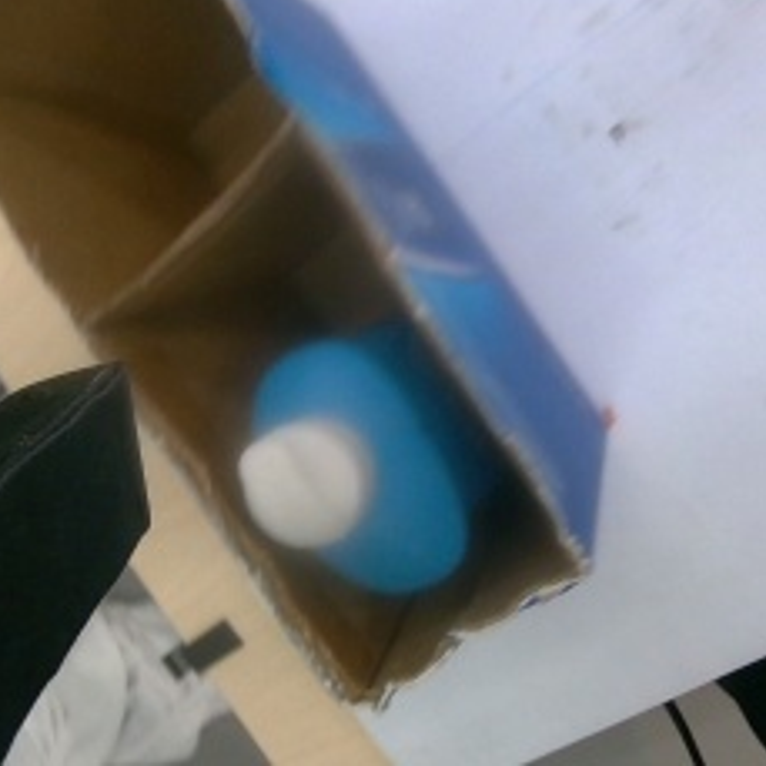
camera range to the bottle at (x=369, y=466) (inches)	8
closer to camera (the cardboard box at (x=239, y=222) vs the white cap at (x=302, y=466))	white cap
